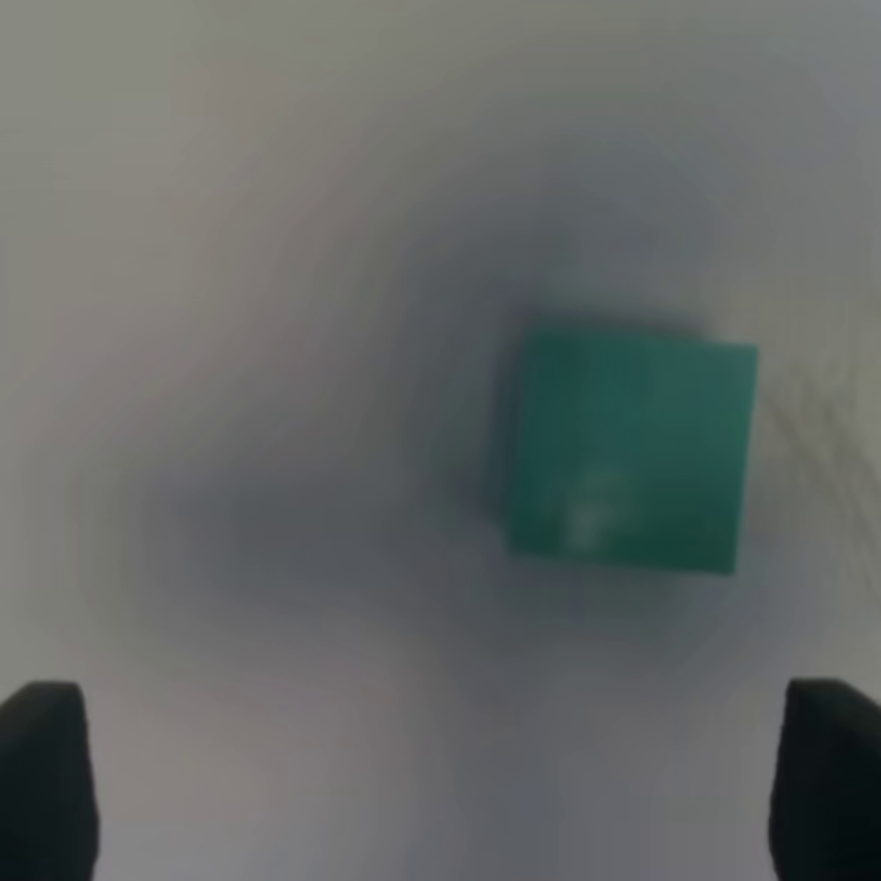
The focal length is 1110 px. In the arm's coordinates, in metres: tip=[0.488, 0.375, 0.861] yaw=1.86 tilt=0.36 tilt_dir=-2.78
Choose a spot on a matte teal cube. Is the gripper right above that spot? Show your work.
Matte teal cube: at (628, 467)
Spot straight below the gripper: (444, 563)
Error right in the picture ≈ 0.032 m
Error up in the picture ≈ 0.023 m
Picture right, in the arm's axes = (cos(yaw), sin(yaw)) = (cos(1.86), sin(1.86)) = (-0.285, 0.958)
Picture up, in the arm's axes = (-sin(yaw), cos(yaw)) = (-0.958, -0.285)
Move = error right × picture right + error up × picture up = 0.032 × (-0.285, 0.958) + 0.023 × (-0.958, -0.285) = (-0.031, 0.024) m
New position = tip + move = (0.488, 0.375) + (-0.031, 0.024) = (0.457, 0.399) m
Distance to move = √((-0.031)² + 0.024²) = 0.039 m
Lined up (within 0.02 m)? 0.039 ≥ 0.02, so no
